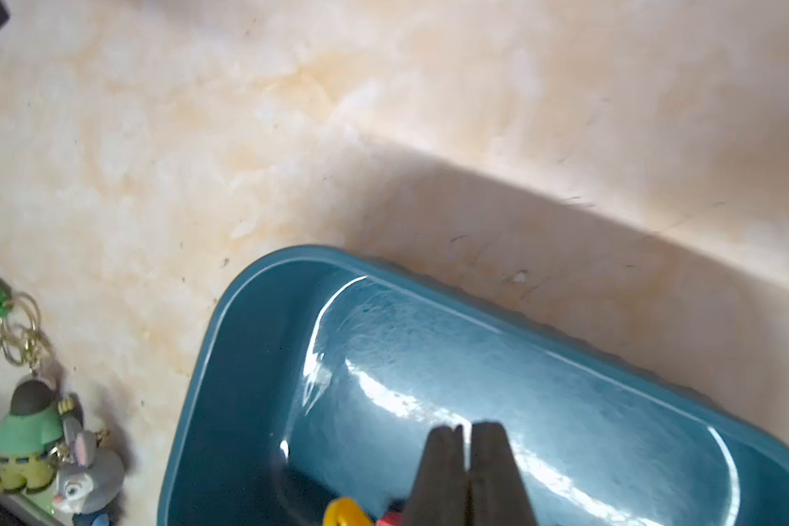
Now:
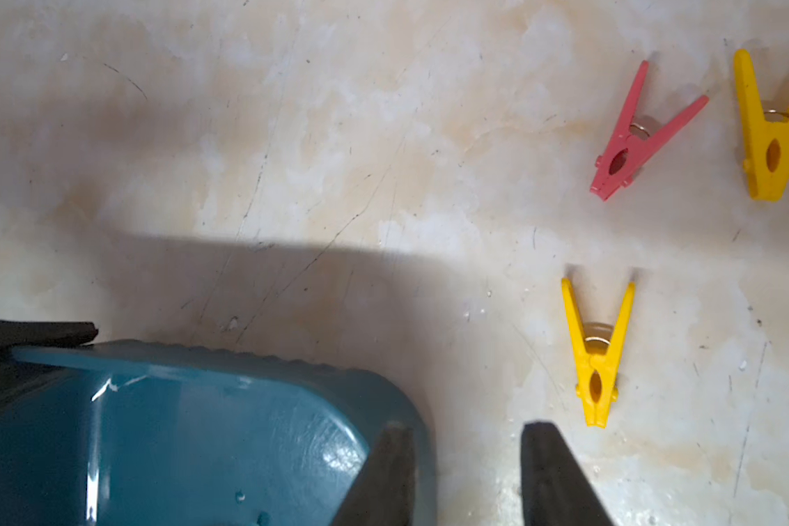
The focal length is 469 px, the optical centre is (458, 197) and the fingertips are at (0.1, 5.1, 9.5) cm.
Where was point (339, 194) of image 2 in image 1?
[700, 171]
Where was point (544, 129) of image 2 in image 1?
out of view
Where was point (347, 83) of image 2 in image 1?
[744, 47]
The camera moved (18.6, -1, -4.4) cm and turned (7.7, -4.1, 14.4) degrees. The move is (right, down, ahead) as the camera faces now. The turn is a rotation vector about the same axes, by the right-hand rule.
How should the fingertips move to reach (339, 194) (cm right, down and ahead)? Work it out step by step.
Match in image 1: (700, 171)
Lens distortion: small
Without the rotation = (700, 171) rotated by (-7.7, 4.1, -14.4) degrees = (735, 168)
Parallax in x = 735 − 339 = 396 px
Pixels from centre = 735 − 458 = 277 px
Depth = (focal length × move right − pixels from centre × move ahead) ÷ parallax = (469 × 18.6 − 277 × (-4.4)) ÷ 396 = (8723.4 − (-1218.8)) ÷ 396 = 9942.2 ÷ 396 = 25.1 cm
Right of the camera = (x − centre x) × depth ÷ focal length = (339 − 458) × 25.1 ÷ 469 = -6.4 cm
Down from the camera = (y − centre y) × depth ÷ focal length = (194 − 197) × 25.1 ÷ 469 = -0.2 cm
From the fingertips = (right, down, depth) − fingertips = (-6.4, -0.2, 25.1) − (0.1, 5.1, 9.5) = (-6.5, -5.3, 15.6) cm
Between the fingers? no
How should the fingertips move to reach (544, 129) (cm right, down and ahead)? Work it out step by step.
Match in image 1: out of view, so can't triangulate
Estimated depth ≈ 21.8 cm
Right of the camera ≈ 4.0 cm
Down from the camera ≈ -2.9 cm
From the fingertips = (right, down, depth) − fingertips = (4.0, -2.9, 21.8) − (0.1, 5.1, 9.5) = (3.9, -8.0, 12.3) cm
Between the fingers? no
